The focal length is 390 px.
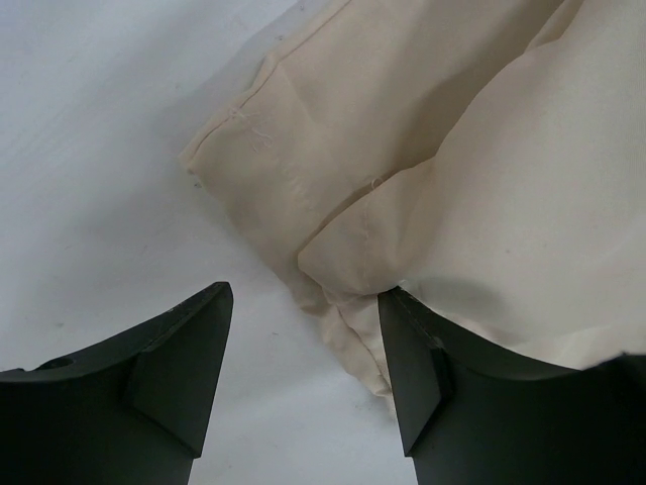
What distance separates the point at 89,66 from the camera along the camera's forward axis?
0.13 m

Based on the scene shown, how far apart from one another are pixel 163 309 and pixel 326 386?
0.10 meters

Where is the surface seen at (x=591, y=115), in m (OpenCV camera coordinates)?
(0.084, -0.040, 0.119)

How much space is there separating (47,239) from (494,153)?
17.1 centimetres

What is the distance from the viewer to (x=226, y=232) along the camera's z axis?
163 millimetres

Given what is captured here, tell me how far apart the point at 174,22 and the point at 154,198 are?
63 millimetres

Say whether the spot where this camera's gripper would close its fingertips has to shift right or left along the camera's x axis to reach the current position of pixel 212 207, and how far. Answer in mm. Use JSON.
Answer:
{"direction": "left", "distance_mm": 37}

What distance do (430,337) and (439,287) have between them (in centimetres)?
5.1

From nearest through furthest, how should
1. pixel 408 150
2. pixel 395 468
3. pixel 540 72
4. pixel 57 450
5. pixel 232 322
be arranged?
pixel 57 450
pixel 540 72
pixel 408 150
pixel 232 322
pixel 395 468

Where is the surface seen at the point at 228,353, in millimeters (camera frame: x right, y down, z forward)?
(-45, 54, 197)

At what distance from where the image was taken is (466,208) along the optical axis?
125mm

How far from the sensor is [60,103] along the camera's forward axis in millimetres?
133

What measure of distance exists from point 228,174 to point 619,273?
150 mm

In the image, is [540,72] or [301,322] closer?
[540,72]

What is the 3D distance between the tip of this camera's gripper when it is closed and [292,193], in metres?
0.04

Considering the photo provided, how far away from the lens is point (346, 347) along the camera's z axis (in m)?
0.19

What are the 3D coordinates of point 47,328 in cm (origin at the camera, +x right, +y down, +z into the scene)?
(-12.6, 3.8, 18.0)

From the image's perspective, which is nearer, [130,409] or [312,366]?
[130,409]

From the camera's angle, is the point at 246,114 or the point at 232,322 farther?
the point at 232,322

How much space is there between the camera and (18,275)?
0.16 meters

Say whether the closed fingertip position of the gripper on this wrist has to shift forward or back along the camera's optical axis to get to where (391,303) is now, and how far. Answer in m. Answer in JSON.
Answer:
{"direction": "back", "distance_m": 0.024}

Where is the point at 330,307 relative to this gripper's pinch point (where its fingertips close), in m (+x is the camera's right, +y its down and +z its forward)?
(0.011, 0.011, 0.029)

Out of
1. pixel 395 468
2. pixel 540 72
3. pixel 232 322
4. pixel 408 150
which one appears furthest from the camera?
pixel 395 468

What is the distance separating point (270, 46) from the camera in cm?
12.9

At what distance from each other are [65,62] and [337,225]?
0.11 meters

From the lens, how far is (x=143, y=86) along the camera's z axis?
0.13 metres

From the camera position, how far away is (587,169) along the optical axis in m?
0.12
